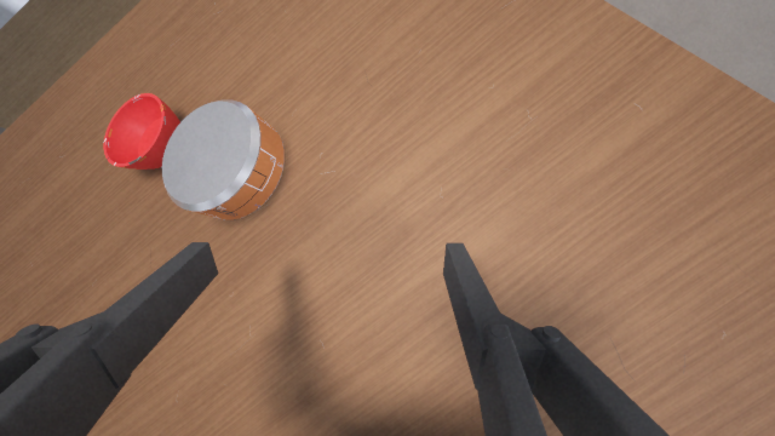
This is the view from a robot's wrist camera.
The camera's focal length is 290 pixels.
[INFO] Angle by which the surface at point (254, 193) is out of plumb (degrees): 0
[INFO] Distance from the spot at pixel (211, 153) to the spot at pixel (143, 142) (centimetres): 13
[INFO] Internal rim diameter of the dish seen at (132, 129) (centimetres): 6
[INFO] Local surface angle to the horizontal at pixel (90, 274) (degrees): 0
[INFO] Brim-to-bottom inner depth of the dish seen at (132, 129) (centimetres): 2
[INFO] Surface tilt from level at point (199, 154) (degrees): 0
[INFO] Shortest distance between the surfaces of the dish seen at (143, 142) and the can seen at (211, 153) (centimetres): 3
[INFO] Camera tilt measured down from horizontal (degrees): 69
